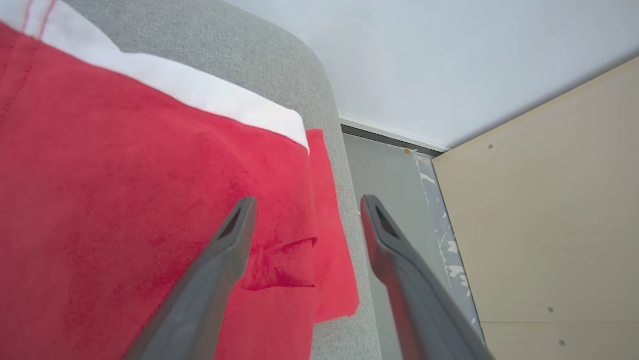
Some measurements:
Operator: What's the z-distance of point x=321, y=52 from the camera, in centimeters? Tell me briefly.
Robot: Point x=321, y=52 sits 56.1 cm from the camera.
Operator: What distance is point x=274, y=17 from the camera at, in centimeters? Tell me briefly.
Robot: Relative to the camera, point x=274, y=17 sits at a depth of 46.5 cm.
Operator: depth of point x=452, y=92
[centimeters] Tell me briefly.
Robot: In this image, the depth of point x=452, y=92 is roughly 71.1 cm.
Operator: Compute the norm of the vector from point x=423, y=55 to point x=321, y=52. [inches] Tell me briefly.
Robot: The segment joining point x=423, y=55 and point x=321, y=52 has a length of 9.7 in.
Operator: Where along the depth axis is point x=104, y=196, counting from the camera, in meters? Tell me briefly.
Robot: The depth of point x=104, y=196 is 0.118 m.
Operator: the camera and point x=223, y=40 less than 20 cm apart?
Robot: No
